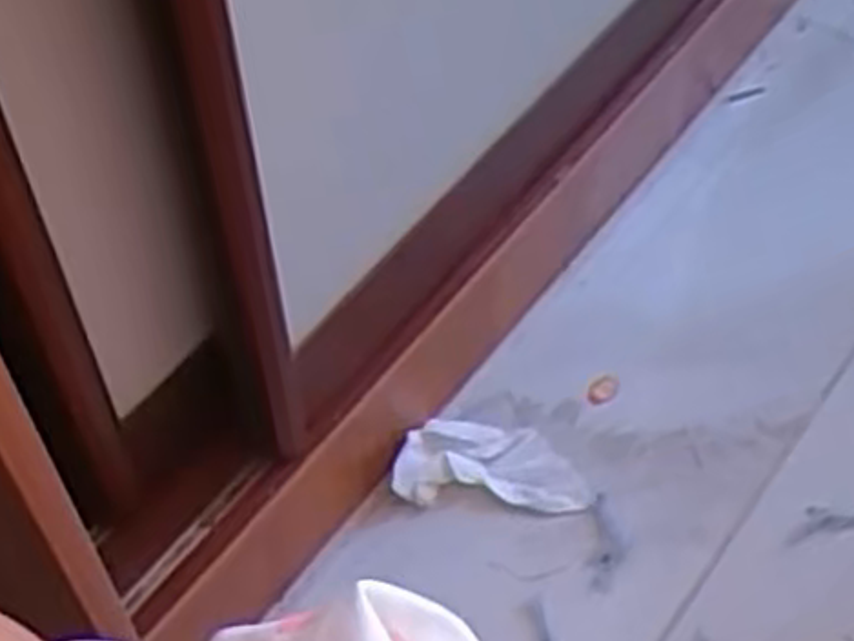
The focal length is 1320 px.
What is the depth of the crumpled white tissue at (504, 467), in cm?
80.3
